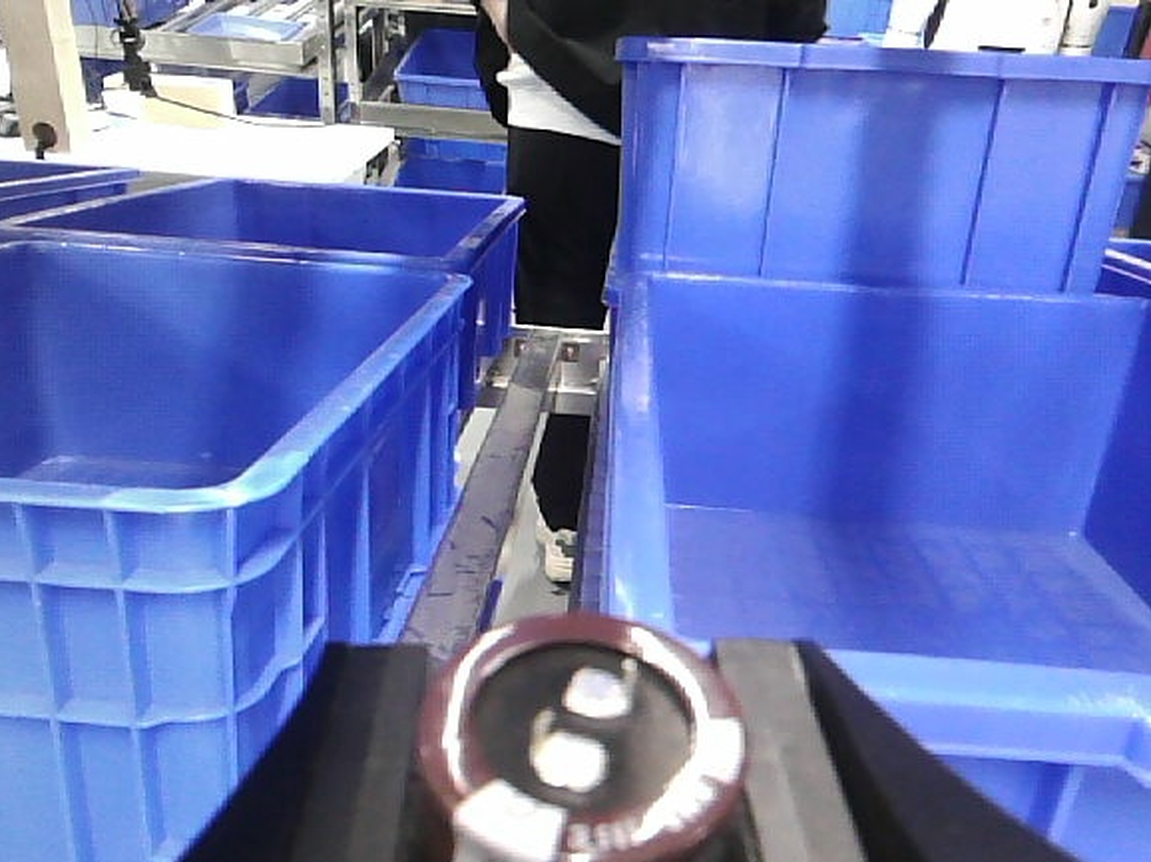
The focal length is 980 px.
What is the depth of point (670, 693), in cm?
9.2
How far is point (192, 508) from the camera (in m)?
0.270
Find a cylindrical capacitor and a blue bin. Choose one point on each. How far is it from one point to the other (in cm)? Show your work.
Cylindrical capacitor: at (582, 741), depth ≈ 8.7 cm
Blue bin: at (194, 448), depth ≈ 68.7 cm
Gap in the image plane ≈ 26.4 cm
Depth gap = 68.7 - 8.7 = 60.0 cm
Total distance = √(gap in the image plane² + depth gap²) = √(26.4² + 60.0²) = 65.6 cm
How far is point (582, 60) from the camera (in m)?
1.033
